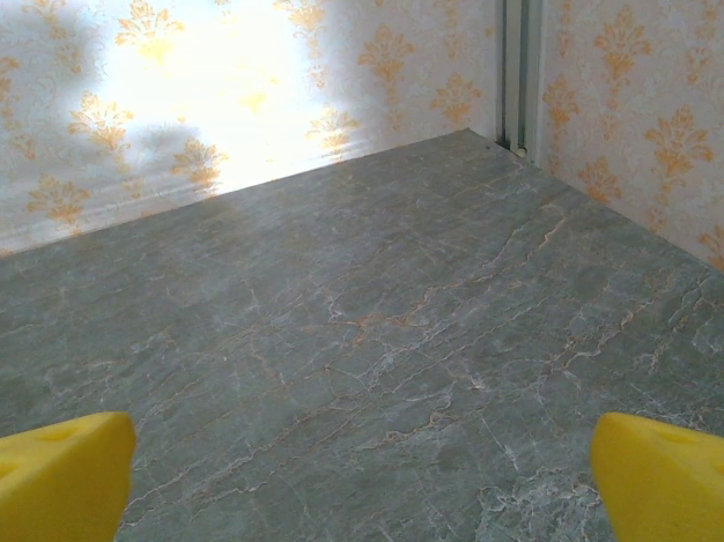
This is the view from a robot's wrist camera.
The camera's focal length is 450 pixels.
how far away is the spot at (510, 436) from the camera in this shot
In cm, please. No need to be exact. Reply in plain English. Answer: The distance between the lens and the spot at (510, 436) is 20 cm.
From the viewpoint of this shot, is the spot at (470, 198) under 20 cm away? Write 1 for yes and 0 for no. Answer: 0
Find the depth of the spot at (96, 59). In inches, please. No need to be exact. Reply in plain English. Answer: The spot at (96, 59) lies at roughly 16 in from the camera.
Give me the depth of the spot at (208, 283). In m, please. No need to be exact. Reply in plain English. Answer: The estimated depth of the spot at (208, 283) from the camera is 0.35 m.
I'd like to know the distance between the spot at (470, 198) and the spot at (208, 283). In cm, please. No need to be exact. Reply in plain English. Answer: Straight-line distance, the spot at (470, 198) to the spot at (208, 283): 23 cm.
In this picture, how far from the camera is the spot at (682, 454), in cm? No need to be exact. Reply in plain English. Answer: The camera is separated from the spot at (682, 454) by 7 cm.
